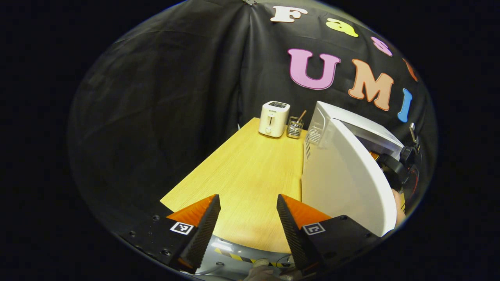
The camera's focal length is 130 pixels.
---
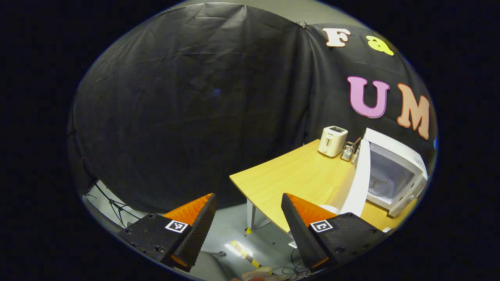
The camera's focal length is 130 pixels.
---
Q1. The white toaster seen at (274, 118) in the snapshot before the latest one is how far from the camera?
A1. Depth: 56.7 cm.

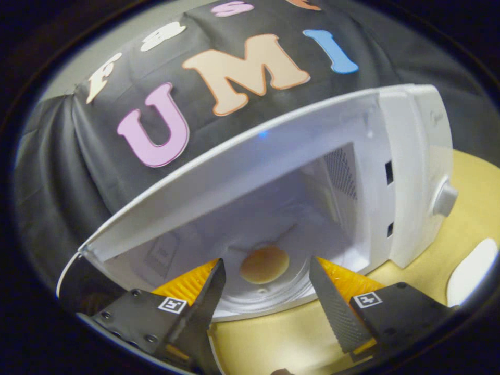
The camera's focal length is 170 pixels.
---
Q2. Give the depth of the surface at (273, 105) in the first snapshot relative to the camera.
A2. 60.2 cm or so.

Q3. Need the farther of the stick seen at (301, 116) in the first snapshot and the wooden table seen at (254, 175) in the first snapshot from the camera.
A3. I'd go with the stick.

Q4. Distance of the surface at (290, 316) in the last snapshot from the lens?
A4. Its depth is about 17.5 cm.

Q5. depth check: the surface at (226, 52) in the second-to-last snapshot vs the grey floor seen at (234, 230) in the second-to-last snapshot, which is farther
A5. It's the grey floor seen at (234, 230) in the second-to-last snapshot.

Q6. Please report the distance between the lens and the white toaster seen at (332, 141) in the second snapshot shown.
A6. That's 58.4 cm.

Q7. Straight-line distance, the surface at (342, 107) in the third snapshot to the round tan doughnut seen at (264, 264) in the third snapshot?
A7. 26.5 cm or so.

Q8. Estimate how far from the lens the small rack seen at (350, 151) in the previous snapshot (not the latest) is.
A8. Approximately 58.5 cm.

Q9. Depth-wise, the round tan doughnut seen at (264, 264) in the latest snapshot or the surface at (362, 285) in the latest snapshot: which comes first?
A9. Closer: the surface at (362, 285) in the latest snapshot

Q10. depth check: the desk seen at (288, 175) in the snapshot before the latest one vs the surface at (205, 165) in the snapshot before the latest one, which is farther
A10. That's the surface at (205, 165) in the snapshot before the latest one.

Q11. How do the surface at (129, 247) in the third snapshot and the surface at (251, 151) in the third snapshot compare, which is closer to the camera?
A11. The surface at (251, 151) in the third snapshot is closer to the camera.

